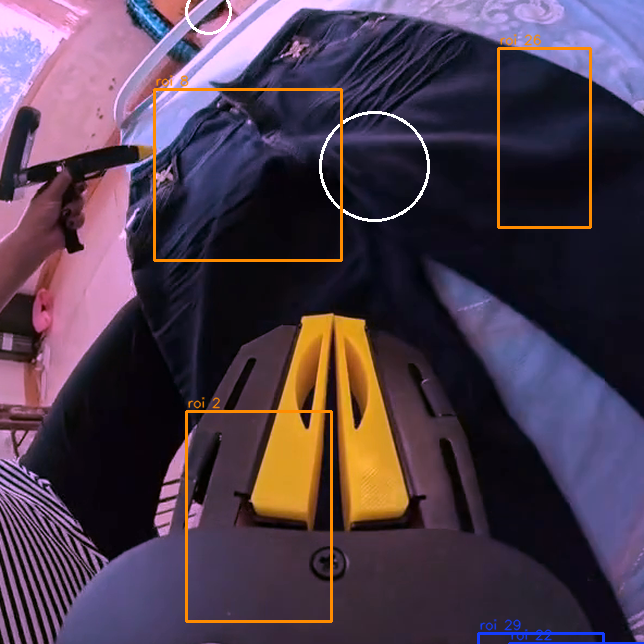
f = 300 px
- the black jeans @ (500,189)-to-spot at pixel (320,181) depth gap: 6 cm
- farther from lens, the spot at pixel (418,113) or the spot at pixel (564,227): the spot at pixel (418,113)
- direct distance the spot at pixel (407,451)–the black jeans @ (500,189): 23 cm
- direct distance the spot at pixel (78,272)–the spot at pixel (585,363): 292 cm
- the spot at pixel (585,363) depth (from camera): 16 cm
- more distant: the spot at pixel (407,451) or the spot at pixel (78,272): the spot at pixel (78,272)
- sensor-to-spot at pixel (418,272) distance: 23 cm
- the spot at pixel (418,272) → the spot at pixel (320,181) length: 13 cm
